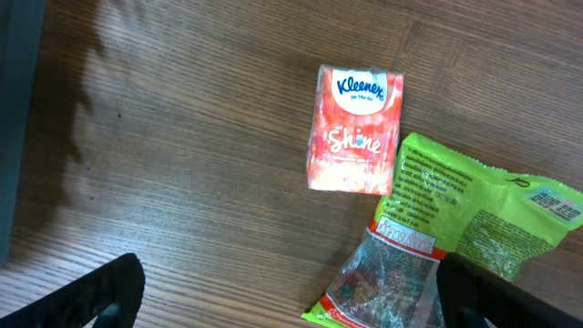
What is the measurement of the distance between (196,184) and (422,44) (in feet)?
0.60

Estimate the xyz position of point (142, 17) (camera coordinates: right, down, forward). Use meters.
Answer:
(-0.096, -0.094, 0.188)

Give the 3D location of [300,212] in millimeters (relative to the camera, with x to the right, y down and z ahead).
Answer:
(6, 36, 221)

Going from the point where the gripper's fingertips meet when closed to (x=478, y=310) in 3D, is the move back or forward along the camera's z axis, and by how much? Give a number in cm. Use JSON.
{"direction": "back", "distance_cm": 2.0}

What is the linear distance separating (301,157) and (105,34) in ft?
0.50

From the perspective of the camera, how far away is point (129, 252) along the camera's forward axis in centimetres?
22.5

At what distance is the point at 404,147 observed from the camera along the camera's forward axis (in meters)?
0.20

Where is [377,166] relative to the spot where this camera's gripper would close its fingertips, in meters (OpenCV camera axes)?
(0.053, -0.033, 0.084)

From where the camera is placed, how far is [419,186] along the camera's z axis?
199mm

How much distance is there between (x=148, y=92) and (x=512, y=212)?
26.6 centimetres

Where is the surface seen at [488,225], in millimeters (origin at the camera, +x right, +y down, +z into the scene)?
(141, 43, 209)

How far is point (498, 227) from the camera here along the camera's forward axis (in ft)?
0.69

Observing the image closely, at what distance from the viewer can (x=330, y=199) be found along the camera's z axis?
219mm

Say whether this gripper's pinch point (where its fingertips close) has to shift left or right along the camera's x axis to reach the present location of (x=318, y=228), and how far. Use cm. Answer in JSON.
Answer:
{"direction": "right", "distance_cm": 2.1}

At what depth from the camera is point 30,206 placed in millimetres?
215

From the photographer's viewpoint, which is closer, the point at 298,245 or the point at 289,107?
the point at 289,107

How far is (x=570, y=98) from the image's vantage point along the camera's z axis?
20.6 cm

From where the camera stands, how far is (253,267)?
0.756 ft

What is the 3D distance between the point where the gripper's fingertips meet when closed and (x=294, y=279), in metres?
0.15

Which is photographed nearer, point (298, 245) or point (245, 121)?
point (245, 121)

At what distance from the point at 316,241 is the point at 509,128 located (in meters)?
0.16

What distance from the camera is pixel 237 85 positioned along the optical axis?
19.8 cm

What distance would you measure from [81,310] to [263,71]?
163mm

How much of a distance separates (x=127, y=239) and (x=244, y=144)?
0.12 metres

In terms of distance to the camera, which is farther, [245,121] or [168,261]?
[168,261]
